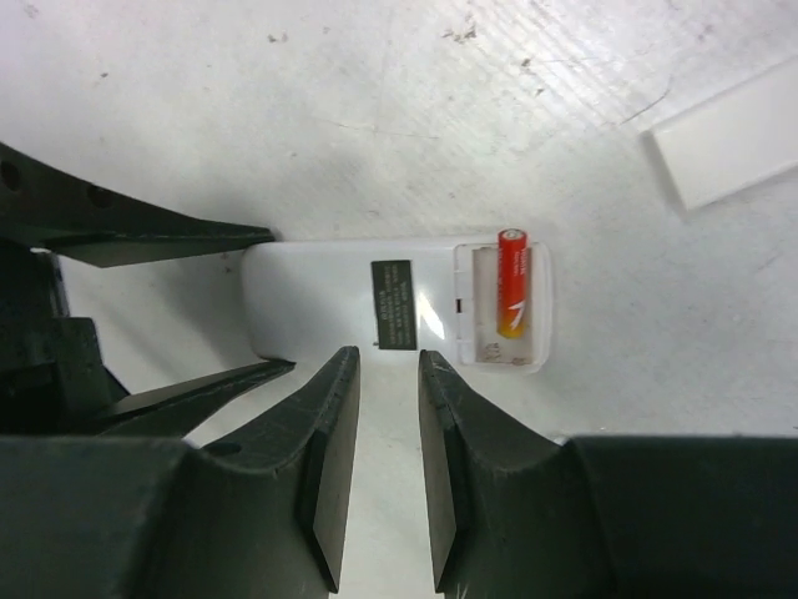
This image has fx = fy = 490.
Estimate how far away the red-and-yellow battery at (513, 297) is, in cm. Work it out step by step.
True size ≈ 4.1 cm
Endpoints: (513, 228), (513, 337)
Size in the image = 337 - 228 = 109 px
Depth = focal length * true size / size in the image = 490 * 4.1 / 109 = 18.4 cm
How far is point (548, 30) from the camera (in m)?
0.172
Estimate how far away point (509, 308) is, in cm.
18.1
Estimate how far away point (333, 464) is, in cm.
8.9
